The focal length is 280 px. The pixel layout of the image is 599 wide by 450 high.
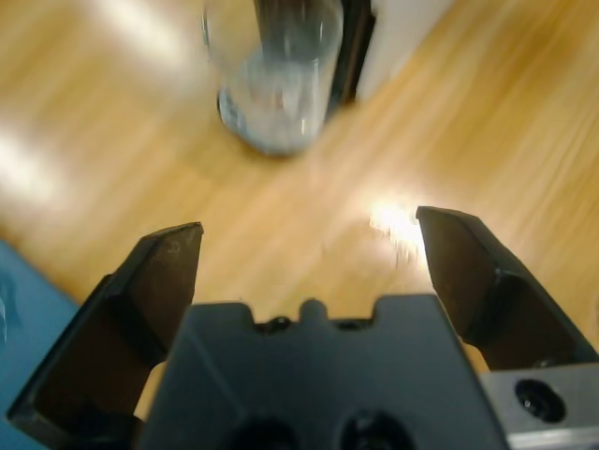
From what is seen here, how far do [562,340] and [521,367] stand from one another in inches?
0.52

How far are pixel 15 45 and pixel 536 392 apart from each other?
43.9 centimetres

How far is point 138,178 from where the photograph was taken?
9.32 inches

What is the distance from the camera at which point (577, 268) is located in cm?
23.7

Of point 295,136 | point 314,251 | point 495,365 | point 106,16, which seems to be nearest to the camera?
point 495,365

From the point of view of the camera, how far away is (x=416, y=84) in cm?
25.4

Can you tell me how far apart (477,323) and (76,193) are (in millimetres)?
296

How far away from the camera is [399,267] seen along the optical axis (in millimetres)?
234

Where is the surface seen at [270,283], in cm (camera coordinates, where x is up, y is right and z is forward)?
(-3.4, -2.9, 23.0)

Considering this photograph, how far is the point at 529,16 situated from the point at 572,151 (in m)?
0.15

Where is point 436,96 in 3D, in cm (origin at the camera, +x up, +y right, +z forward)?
(13.4, 12.0, 25.3)

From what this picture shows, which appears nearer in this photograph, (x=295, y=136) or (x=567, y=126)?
(x=295, y=136)

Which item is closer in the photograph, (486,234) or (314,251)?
(486,234)

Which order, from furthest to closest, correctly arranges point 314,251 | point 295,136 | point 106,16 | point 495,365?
point 106,16 → point 314,251 → point 295,136 → point 495,365

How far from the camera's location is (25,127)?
23.9 cm

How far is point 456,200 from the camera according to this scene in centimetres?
24.2

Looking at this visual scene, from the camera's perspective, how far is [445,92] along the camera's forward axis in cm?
25.4

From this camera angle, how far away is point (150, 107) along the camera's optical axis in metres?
0.24

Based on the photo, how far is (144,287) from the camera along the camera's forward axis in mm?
79

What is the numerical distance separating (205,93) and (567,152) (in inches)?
13.15

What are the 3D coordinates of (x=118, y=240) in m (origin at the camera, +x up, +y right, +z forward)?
(0.002, -0.156, 0.230)

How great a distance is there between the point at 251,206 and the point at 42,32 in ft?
0.89

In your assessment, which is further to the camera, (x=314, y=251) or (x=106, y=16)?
(x=106, y=16)
